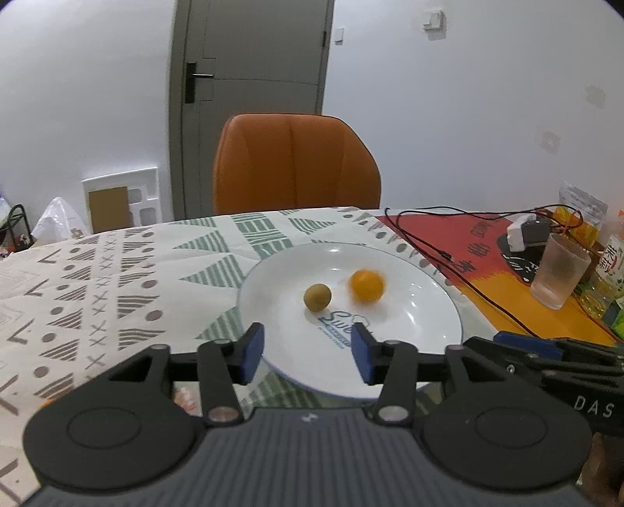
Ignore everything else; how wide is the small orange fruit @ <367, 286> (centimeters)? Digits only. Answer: 3.7
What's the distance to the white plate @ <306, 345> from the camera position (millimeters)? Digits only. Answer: 245
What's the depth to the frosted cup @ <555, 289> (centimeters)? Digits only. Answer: 32.6
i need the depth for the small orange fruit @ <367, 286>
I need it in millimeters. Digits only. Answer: 287
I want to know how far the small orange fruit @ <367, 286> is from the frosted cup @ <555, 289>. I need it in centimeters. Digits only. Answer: 32.7
